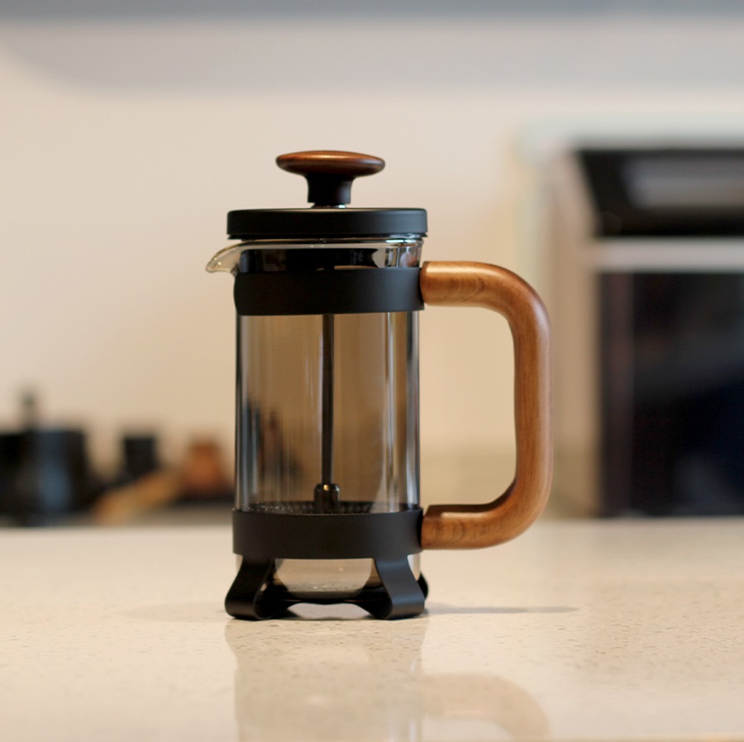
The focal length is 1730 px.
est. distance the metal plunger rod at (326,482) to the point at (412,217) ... 111 millimetres
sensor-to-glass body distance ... 688 millimetres
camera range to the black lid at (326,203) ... 694 millimetres
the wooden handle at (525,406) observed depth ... 693 millimetres
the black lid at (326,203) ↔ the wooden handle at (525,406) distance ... 114 millimetres
